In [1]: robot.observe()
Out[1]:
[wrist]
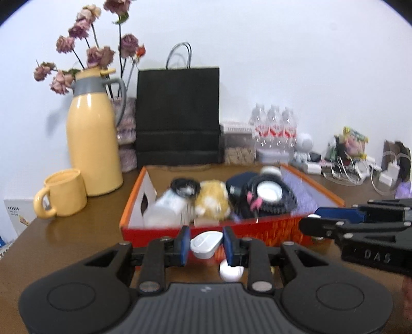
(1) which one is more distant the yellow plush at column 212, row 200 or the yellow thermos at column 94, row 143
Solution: yellow thermos
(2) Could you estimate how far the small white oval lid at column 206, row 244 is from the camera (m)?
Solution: 0.142
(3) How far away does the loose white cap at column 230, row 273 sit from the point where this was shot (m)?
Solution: 0.215
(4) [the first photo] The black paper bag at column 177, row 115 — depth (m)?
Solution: 0.537
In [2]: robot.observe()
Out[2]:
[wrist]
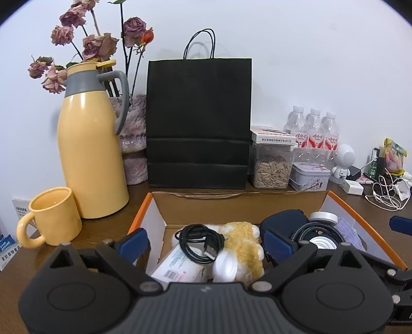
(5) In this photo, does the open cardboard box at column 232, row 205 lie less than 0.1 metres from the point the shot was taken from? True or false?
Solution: False.
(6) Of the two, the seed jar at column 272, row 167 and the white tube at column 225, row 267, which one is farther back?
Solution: seed jar
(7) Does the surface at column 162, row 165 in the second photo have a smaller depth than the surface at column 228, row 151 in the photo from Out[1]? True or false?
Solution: True.
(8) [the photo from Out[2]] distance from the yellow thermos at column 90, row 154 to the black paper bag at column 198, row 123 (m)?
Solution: 0.251
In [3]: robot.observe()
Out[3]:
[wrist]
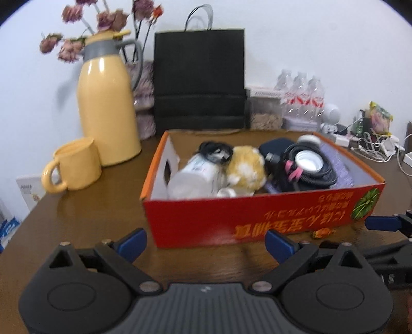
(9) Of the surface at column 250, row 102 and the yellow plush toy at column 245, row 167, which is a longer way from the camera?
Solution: surface at column 250, row 102
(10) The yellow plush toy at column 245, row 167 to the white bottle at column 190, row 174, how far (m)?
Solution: 0.076
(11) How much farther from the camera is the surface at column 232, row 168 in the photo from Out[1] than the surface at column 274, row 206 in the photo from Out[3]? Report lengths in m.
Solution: 0.250
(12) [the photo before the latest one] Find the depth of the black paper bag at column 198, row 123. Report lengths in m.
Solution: 0.434
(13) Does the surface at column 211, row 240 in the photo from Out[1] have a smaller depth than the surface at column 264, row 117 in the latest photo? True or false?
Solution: True.
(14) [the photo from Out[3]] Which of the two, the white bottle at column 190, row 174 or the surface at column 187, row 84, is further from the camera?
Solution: surface at column 187, row 84
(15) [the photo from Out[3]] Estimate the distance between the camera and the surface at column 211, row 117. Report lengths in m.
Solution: 0.513
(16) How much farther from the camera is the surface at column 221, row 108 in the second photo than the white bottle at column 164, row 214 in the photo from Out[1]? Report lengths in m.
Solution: 0.169
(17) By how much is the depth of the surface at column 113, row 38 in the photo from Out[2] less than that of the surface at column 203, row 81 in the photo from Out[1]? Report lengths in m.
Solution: 0.211
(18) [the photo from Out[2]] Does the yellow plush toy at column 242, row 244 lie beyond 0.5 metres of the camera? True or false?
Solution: False.
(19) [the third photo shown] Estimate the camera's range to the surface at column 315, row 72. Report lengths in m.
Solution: 0.529
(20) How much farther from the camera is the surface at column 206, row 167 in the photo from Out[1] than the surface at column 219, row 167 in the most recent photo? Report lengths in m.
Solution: 0.168
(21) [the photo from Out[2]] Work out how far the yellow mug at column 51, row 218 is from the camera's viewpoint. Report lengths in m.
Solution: 0.236
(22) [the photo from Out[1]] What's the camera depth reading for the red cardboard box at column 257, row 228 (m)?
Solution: 0.221
